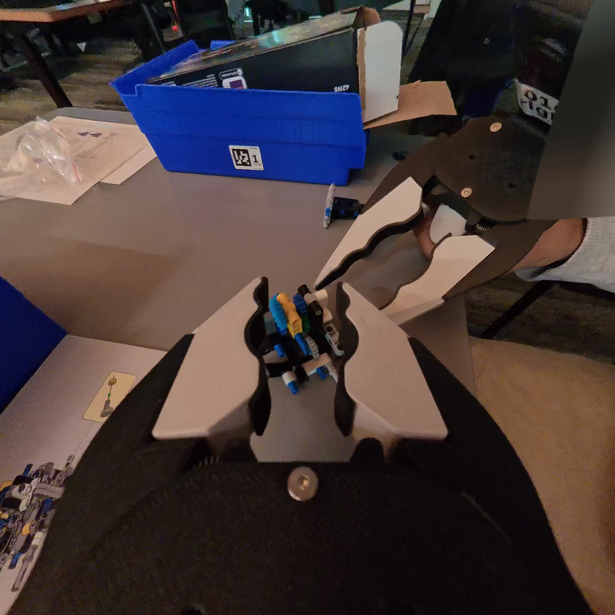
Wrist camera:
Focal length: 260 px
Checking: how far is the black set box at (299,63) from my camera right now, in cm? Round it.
28 cm
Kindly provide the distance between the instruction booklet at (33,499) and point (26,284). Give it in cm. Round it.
21 cm
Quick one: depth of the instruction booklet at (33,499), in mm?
155 mm
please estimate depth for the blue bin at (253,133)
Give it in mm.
307 mm
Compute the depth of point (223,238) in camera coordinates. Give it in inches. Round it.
11 in
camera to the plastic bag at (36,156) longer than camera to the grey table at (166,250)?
yep
